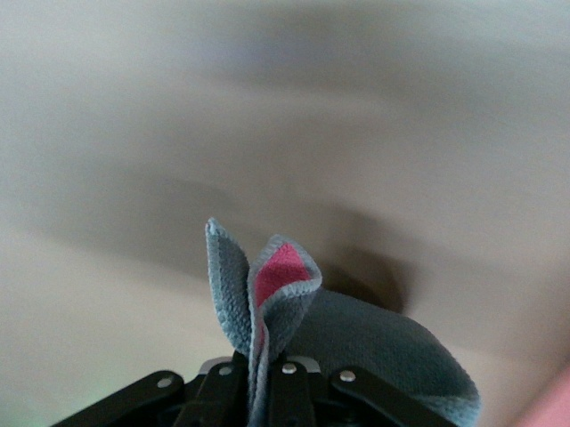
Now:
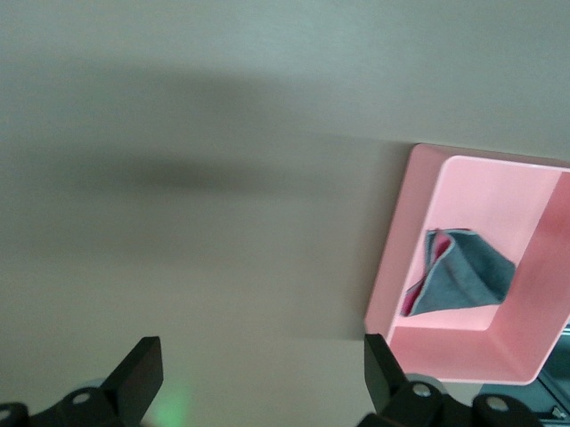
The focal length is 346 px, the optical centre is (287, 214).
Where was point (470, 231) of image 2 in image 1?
out of view
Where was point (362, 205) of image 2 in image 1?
[534, 249]
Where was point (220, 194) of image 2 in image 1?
[187, 182]
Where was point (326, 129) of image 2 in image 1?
[469, 20]
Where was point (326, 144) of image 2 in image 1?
[460, 72]
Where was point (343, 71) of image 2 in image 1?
out of view
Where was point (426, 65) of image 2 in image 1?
out of view
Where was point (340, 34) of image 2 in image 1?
out of view
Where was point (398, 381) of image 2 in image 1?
on the gripper
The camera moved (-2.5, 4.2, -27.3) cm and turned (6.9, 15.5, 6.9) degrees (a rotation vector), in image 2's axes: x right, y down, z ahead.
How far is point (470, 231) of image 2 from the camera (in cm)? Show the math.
In image 1: out of view, so can't triangulate
Depth by eye ≈ 48.3 cm
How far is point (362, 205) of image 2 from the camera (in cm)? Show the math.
In image 1: (534, 249)
Lens distortion: small
Without the rotation = (534, 249) rotated by (-6.9, -15.5, -6.9) degrees = (420, 263)
Disparity in x = 420 - 362 = 58 px
Pixels from centre = 420 - 287 = 133 px
Depth = (focal length * move right - pixels from centre * move ahead) / disparity = (346 * (-2.5) - 133 * (-27.3)) / 58 = (-865 - (-3630.9)) / 58 = 2765.9 / 58 = 47.7 cm
